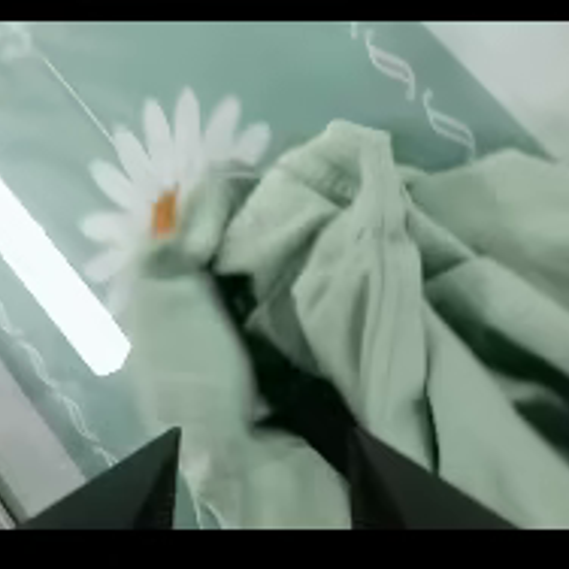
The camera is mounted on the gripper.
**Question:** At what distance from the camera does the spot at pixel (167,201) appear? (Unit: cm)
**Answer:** It's 34.5 centimetres away.

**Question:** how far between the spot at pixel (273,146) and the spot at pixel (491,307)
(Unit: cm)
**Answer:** Straight line: 12.1 centimetres.

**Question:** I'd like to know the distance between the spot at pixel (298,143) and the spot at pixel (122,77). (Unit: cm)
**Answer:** That's roughly 10.4 centimetres.

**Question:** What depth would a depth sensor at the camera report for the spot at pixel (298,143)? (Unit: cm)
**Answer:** Its depth is about 31.5 centimetres.

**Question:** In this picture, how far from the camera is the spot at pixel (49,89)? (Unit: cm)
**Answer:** Approximately 37.1 centimetres.

